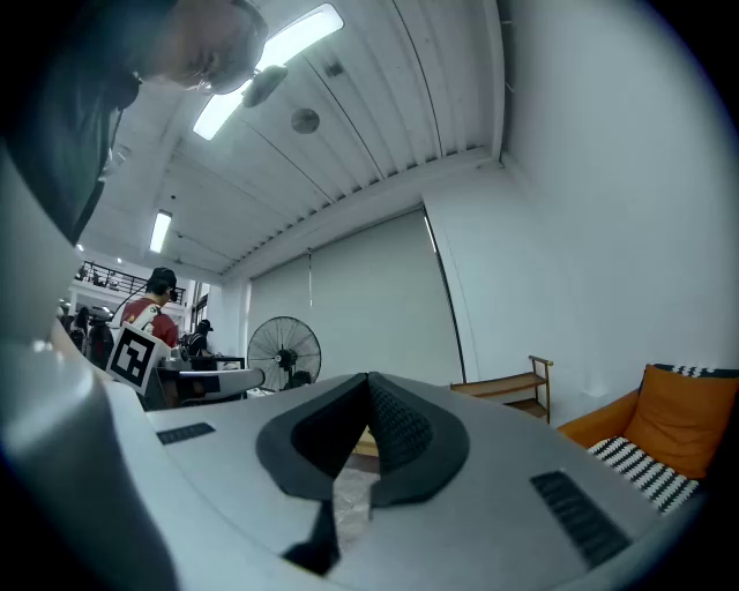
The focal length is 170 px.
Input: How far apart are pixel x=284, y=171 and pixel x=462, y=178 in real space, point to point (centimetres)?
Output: I'd say 169.6 cm.
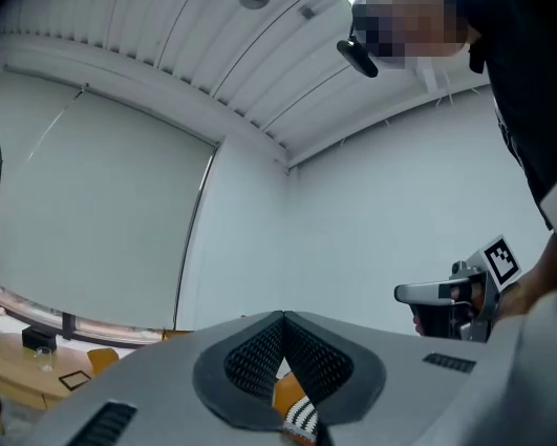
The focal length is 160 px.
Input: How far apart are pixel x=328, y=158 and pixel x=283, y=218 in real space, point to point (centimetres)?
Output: I'd say 80.8 cm.
